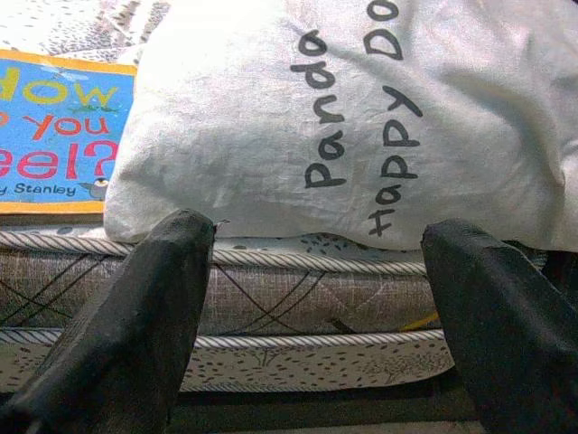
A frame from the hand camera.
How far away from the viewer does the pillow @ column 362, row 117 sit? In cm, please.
19.8 cm
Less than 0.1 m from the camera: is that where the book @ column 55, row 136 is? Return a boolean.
false
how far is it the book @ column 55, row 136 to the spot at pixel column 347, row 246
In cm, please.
22.8 cm
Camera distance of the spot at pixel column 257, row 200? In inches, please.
8.7 in
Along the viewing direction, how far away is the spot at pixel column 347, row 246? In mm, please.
266 mm
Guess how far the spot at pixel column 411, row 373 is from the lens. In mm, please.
379 mm
